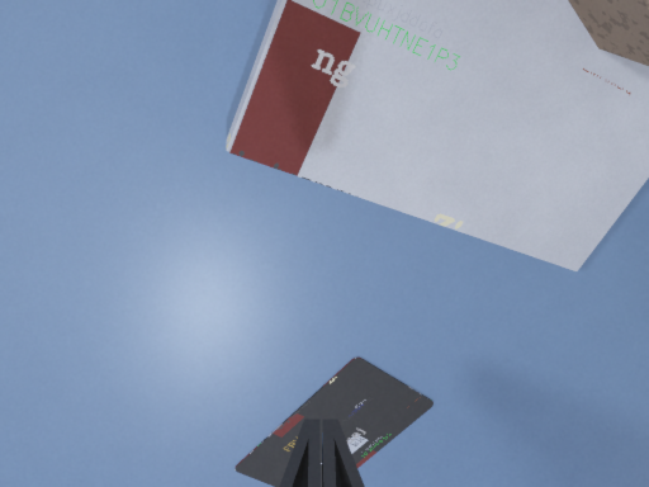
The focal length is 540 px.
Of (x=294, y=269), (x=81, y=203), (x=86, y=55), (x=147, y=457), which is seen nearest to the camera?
(x=86, y=55)

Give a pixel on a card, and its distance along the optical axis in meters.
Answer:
[360,414], 0.248 meters

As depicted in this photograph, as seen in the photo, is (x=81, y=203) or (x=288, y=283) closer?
(x=81, y=203)

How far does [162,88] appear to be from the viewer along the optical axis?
159 millimetres

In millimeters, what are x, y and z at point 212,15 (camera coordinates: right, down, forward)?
(-32, -64, 151)

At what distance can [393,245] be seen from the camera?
7.98 inches

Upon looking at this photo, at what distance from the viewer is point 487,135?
174mm

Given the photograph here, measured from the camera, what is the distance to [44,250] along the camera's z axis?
179 millimetres

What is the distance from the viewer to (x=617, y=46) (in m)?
0.152

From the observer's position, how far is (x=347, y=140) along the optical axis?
0.167 m

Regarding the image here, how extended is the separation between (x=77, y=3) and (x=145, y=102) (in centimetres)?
3.0

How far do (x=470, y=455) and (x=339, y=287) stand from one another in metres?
0.139

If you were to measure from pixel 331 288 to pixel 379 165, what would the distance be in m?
0.057

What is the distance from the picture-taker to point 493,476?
295 millimetres

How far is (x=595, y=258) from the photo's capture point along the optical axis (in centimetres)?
22.4

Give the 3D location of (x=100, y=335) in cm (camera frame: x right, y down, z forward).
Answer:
(-8.4, 3.5, 20.1)

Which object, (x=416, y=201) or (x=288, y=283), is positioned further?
(x=288, y=283)

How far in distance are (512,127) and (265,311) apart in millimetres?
111
